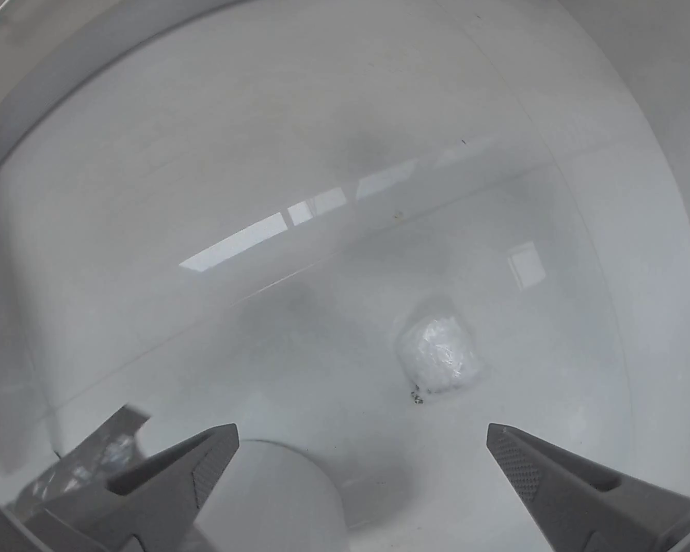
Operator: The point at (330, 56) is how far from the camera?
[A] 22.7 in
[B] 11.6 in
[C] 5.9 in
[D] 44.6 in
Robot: [B]
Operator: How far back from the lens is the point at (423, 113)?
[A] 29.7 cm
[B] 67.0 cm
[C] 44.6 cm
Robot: [A]
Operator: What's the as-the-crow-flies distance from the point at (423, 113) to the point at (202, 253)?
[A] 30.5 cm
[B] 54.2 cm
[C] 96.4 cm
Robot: [A]
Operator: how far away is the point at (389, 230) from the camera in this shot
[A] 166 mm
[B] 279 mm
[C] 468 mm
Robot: [B]
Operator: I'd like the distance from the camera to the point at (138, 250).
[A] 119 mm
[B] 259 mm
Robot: [B]
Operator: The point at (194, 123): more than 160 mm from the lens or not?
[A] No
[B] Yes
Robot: [B]
